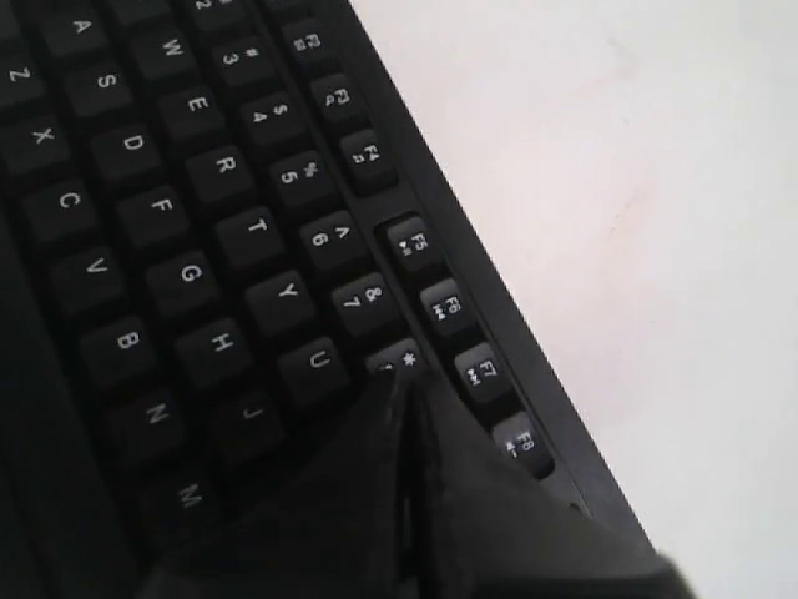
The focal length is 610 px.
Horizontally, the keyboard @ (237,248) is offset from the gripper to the left.
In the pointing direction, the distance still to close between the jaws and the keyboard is 4.4 cm.
